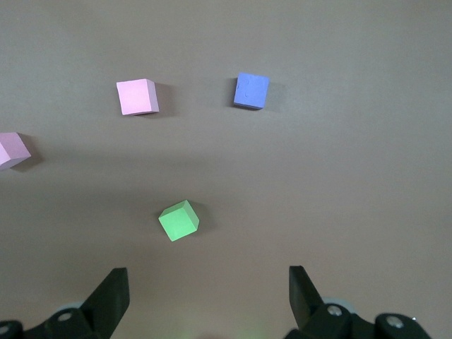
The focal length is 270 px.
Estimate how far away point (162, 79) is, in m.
0.582
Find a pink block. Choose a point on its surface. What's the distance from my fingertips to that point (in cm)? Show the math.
Where the fingertips would meet: pixel (209, 270), depth ≈ 16.4 cm
Pink block: pixel (137, 93), depth ≈ 52.1 cm
Forward = object depth - fingertip depth = 52.1 - 16.4 = 35.7 cm
Right of the fingertips ≈ -16.2 cm
Down from the fingertips ≈ -20.7 cm
Straight-line distance = √(forward² + right² + down²) = √(35.7² + (-16.2)² + (-20.7)²) = 44.3 cm
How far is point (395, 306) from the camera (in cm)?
66.0
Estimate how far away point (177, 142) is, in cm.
60.3
